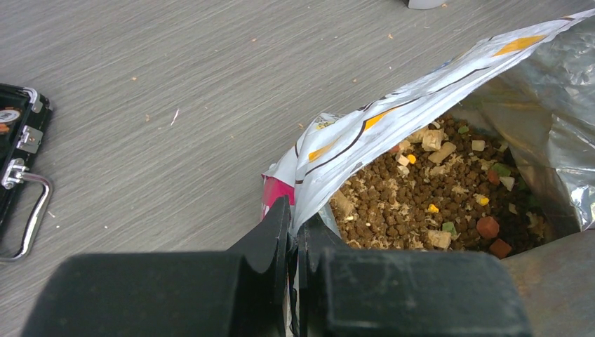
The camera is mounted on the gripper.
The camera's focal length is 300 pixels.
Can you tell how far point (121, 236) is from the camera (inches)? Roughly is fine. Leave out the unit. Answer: 14
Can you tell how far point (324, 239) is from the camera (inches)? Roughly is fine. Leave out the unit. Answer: 4
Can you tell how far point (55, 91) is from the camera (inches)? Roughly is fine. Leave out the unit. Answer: 16
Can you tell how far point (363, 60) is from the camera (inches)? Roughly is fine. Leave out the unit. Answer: 17
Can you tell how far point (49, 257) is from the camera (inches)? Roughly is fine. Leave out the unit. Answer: 14
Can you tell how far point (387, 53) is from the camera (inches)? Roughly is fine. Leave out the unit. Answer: 18
